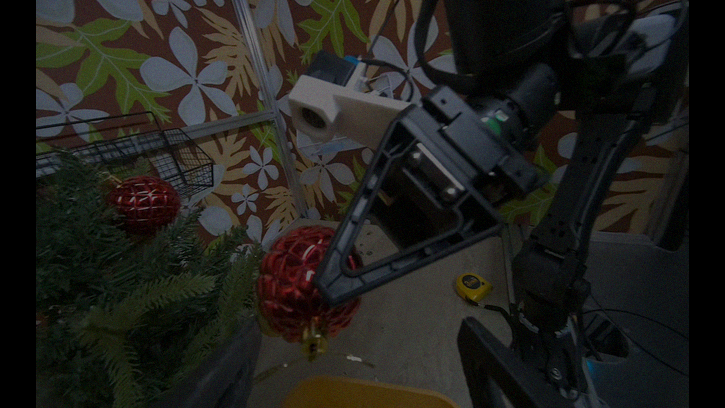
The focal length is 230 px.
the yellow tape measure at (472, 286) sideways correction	23 centimeters to the right
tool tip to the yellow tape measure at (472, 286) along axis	28 centimeters
